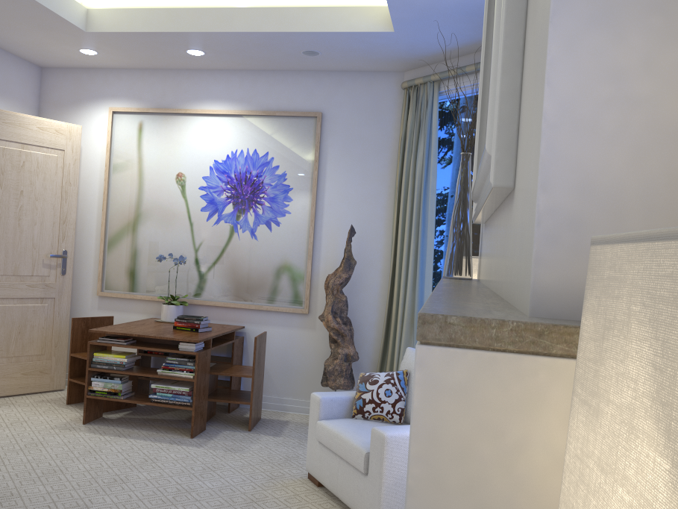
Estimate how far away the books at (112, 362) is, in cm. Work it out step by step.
Opposite edges: (92, 361), (134, 363)
Real size ≈ 27.3 cm
Apparent size = √((134 − 92)² + (363 − 361)²) = 42 px
Focal length ≈ 660 px
Distance from the camera = focal length × real size / apparent size = 660 × 27.3 / 42 = 429.0 cm
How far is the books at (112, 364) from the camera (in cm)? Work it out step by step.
Opposite edges: (90, 364), (134, 365)
Real size ≈ 27.7 cm
Apparent size = √((134 − 90)² + (365 − 364)²) = 44 px
Distance from the camera = focal length × real size / apparent size = 660 × 27.7 / 44 = 415.5 cm
